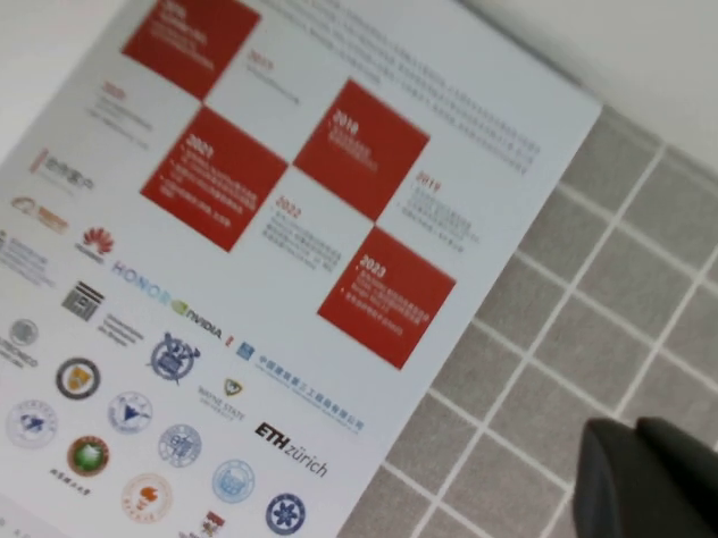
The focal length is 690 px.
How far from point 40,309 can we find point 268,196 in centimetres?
10.6

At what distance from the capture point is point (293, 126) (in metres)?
0.311

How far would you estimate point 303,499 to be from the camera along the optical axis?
291mm

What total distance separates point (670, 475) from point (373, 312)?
0.700ft

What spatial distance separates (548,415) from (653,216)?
11.0 cm

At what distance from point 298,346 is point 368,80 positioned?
126 mm

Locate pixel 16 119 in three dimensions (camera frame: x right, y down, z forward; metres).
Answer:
(-0.150, -0.065, 0.305)

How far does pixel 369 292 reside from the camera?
307 millimetres

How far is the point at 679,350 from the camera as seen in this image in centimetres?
32.5

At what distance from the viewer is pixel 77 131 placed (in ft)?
1.000

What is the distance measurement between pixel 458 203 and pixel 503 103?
0.053 metres

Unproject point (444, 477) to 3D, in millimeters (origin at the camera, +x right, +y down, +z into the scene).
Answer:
(39, 94, 310)

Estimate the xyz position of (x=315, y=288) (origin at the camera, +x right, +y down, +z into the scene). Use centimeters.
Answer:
(-1.9, 0.9, 30.4)

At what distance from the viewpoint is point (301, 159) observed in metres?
0.310

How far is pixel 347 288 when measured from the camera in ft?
1.003

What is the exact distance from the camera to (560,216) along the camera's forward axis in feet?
1.096

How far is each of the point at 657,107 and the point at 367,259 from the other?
0.152 metres

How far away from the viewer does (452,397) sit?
317mm
